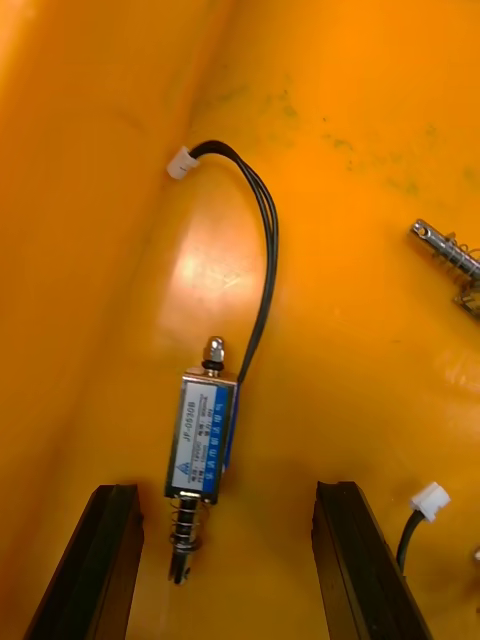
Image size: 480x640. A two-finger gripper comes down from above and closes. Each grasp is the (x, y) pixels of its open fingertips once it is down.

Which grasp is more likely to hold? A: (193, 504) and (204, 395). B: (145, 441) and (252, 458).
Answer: B

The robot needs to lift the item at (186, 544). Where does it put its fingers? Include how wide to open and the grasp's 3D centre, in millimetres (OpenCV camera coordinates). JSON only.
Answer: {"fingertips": [[130, 447], [265, 469]], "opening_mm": 37, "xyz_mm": [-9, 40, 105]}

